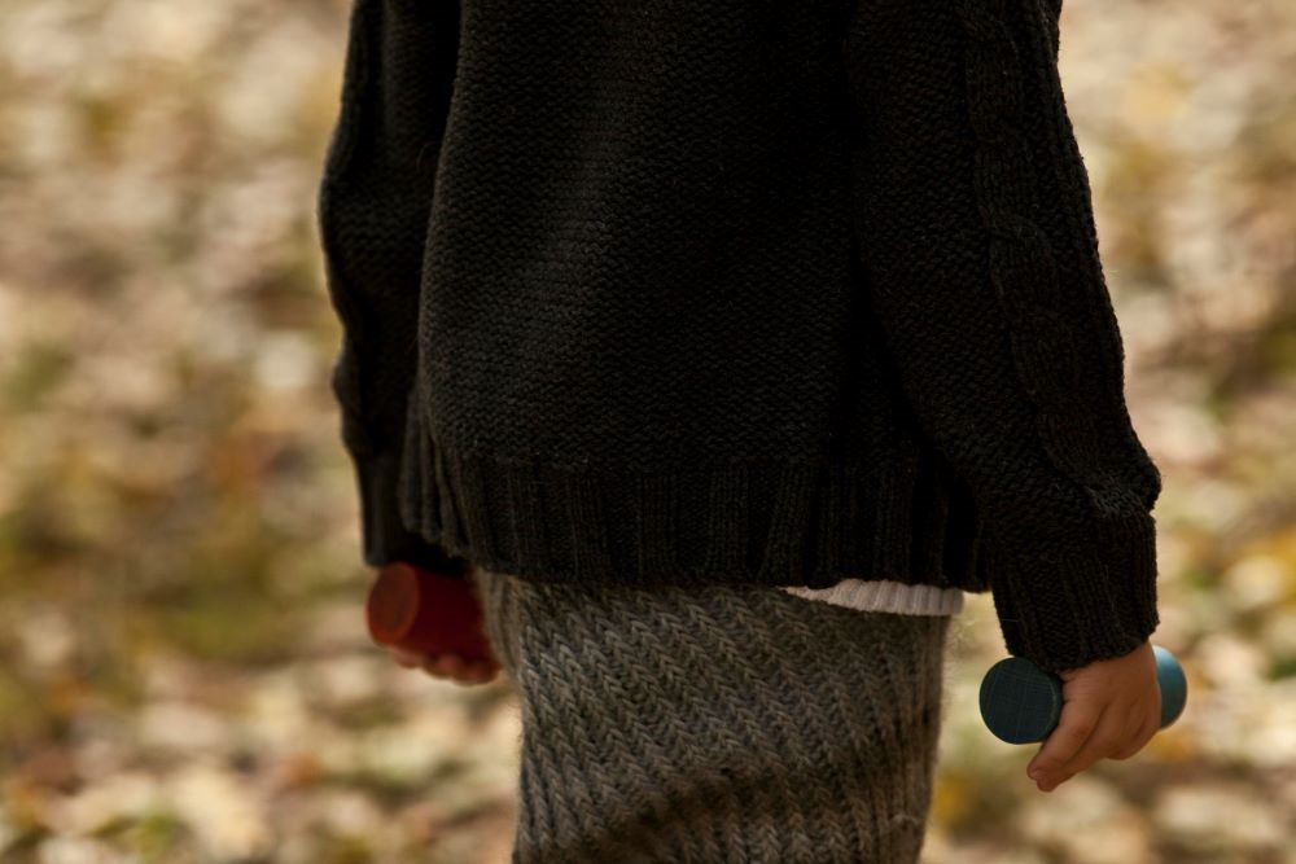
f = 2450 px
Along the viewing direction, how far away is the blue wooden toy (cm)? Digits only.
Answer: 112.5
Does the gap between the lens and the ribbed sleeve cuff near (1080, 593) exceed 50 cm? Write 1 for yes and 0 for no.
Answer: 1
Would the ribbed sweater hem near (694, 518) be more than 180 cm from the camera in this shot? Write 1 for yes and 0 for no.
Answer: 0
